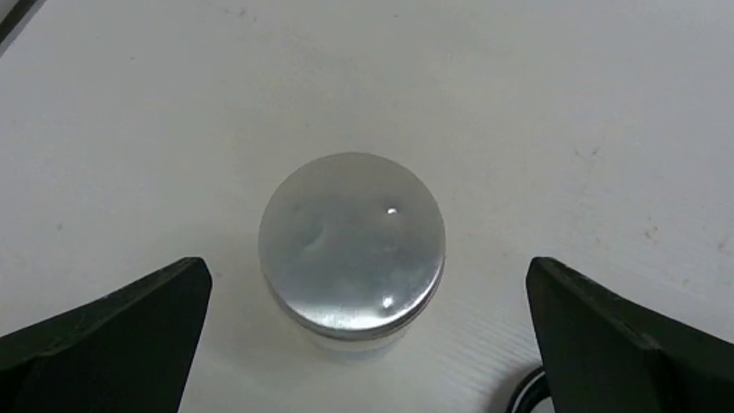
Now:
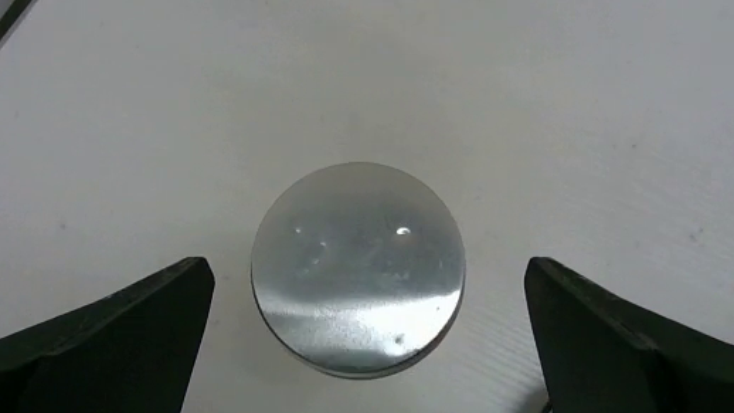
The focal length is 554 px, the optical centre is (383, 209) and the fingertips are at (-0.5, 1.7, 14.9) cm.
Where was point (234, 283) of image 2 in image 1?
[227, 280]
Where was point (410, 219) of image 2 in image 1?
[399, 201]
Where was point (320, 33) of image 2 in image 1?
[308, 48]
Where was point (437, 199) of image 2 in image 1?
[422, 186]
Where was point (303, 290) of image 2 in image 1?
[307, 265]
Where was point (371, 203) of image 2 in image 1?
[365, 187]
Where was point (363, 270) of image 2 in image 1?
[358, 247]
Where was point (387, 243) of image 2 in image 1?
[379, 223]
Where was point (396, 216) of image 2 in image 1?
[386, 198]
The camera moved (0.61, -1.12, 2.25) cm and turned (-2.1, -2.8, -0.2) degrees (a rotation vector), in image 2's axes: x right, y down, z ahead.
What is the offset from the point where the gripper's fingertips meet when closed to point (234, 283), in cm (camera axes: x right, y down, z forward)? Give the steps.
Match in image 1: (227, 280)
Lens distortion: small
Corrected for the turn = (227, 280) rotated by (2.1, 2.8, 0.2) degrees = (256, 258)
Shift in y = 258 − 283 = -25 px
Pixels from centre = 258 − 209 = 49 px
Depth = (focal length × move down − pixels from centre × move ahead) ÷ shift = (554 × (-1.12) − 49 × 2.25) ÷ (-25) = (-620.48 − 110.25) ÷ (-25) = -730.73 ÷ (-25) = 29.2 cm
Right of the camera = (x − centre x) × depth ÷ focal length = (234 − 383) × 29.2 ÷ 554 = -7.9 cm
Down from the camera = (y − centre y) × depth ÷ focal length = (283 − 209) × 29.2 ÷ 554 = 3.9 cm
From the fingertips = (right, down, depth) − fingertips = (-7.9, 3.9, 29.2) − (-0.5, 1.7, 14.9) = (-7.4, 2.2, 14.3) cm
Would closing now pinch that exact spot? no
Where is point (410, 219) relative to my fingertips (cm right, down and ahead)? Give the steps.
Match in image 1: (399, 201)
Lens distortion: small
Corrected for the turn = (399, 201) rotated by (2.1, 2.8, 0.2) degrees = (426, 181)
Shift in y = 181 − 219 = -38 px
Pixels from centre = 181 − 209 = -28 px
Depth = (focal length × move down − pixels from centre × move ahead) ÷ shift = (554 × (-1.12) − (-28) × 2.25) ÷ (-38) = (-620.48 − (-63)) ÷ (-38) = -557.48 ÷ (-38) = 14.7 cm
Right of the camera = (x − centre x) × depth ÷ focal length = (410 − 383) × 14.7 ÷ 554 = 0.7 cm
Down from the camera = (y − centre y) × depth ÷ focal length = (219 − 209) × 14.7 ÷ 554 = 0.3 cm
From the fingertips = (right, down, depth) − fingertips = (0.7, 0.3, 14.7) − (-0.5, 1.7, 14.9) = (1.2, -1.4, -0.2) cm
Would closing now pinch that exact spot? maybe
